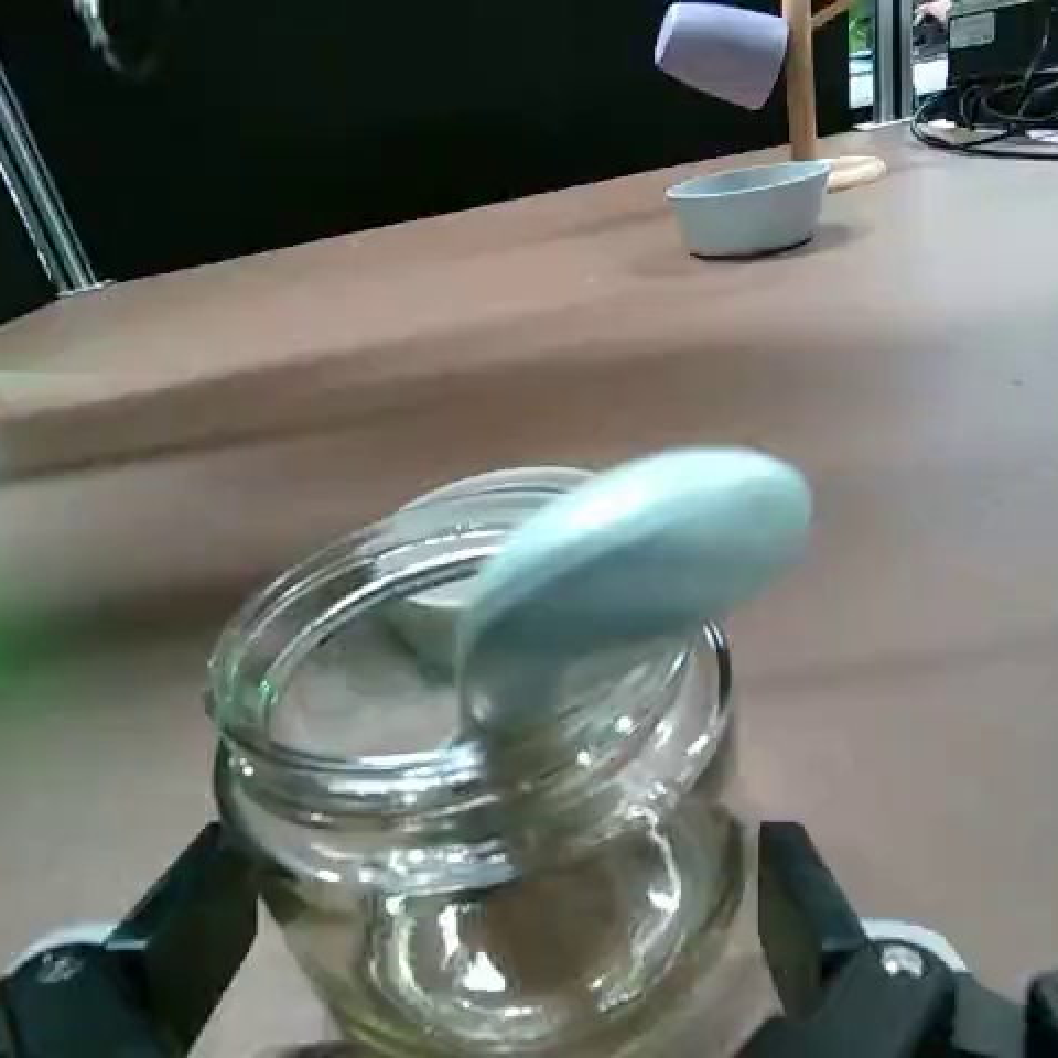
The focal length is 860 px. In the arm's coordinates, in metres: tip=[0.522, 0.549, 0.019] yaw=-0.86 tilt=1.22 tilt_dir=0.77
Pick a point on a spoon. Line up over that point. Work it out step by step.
Spoon: pixel (627, 552)
Spot straight below the gripper: (513, 831)
Offset right in the image ≈ 0.029 m
Offset up in the image ≈ -0.005 m (as if seen from straight overhead; perspective puts the point's pixel above the landing spot)
Image right, in the arm's axes = (cos(yaw), sin(yaw)) = (cos(-0.86), sin(-0.86)) = (0.652, -0.758)
Image up, in the arm's axes = (-sin(yaw), cos(yaw)) = (0.758, 0.652)
Move = offset right × image right + offset up × image up = 0.029 × (0.652, -0.758) + (-0.005) × (0.758, 0.652) = (0.015, -0.025) m
Target = tip + move = (0.522, 0.549) + (0.015, -0.025) = (0.537, 0.524) m
Length of the move = √(0.015² + (-0.025)²) = 0.029 m
Lined up already (within 0.02 m)? 0.029 ≥ 0.02, so no
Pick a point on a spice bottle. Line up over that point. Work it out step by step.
Spice bottle: pixel (474, 871)
Spot straight below the gripper: (513, 831)
Offset right in the image ≈ 0.000 m
Offset up in the image ≈ -0.028 m
Image right, in the arm's axes = (cos(yaw), sin(yaw)) = (cos(-0.86), sin(-0.86)) = (0.652, -0.758)
Image up, in the arm's axes = (-sin(yaw), cos(yaw)) = (0.758, 0.652)
Move = offset right × image right + offset up × image up = 0.000 × (0.652, -0.758) + (-0.028) × (0.758, 0.652) = (-0.021, -0.018) m
Target = tip + move = (0.522, 0.549) + (-0.021, -0.018) = (0.501, 0.531) m
Length of the move = √((-0.021)² + (-0.018)²) = 0.028 m
Lined up already (within 0.02 m)? 0.028 ≥ 0.02, so no
